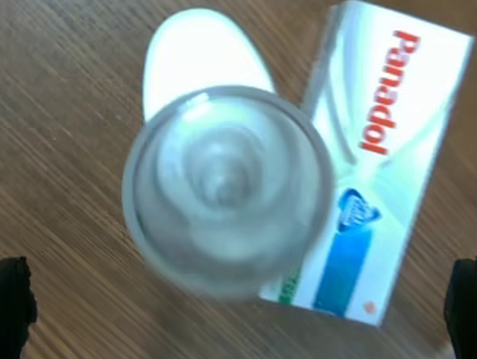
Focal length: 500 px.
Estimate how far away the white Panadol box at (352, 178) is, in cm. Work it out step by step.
Real size: about 11.8 cm
Opposite edges: (311, 307), (406, 15)
Apparent size = sqrt((406 - 311)^2 + (307 - 15)^2) = 307 px
Distance from the camera = focal length * real size / apparent size = 500 * 11.8 / 307 = 19.2 cm
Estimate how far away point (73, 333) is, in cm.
21.0
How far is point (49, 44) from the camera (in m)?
0.20
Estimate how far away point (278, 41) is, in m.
0.21
